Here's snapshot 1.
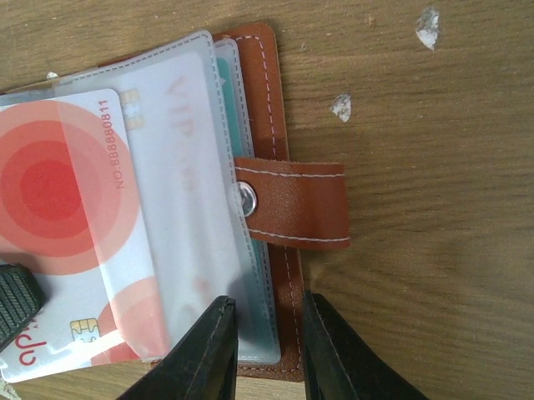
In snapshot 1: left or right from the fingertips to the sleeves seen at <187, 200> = Left
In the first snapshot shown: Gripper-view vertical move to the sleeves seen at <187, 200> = Up
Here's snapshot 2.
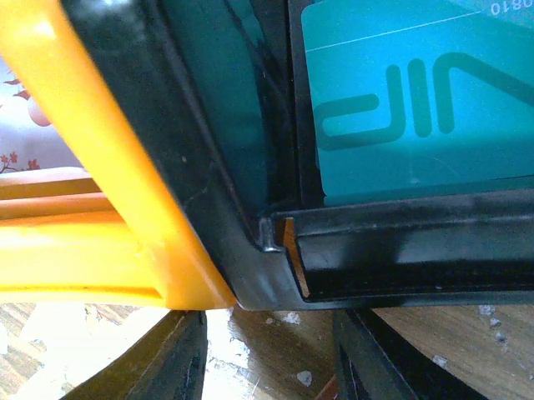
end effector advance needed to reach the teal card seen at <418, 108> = 1.5 cm
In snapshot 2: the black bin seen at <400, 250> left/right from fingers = Right: 2.3 cm
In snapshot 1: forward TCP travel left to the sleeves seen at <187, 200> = 1.2 cm
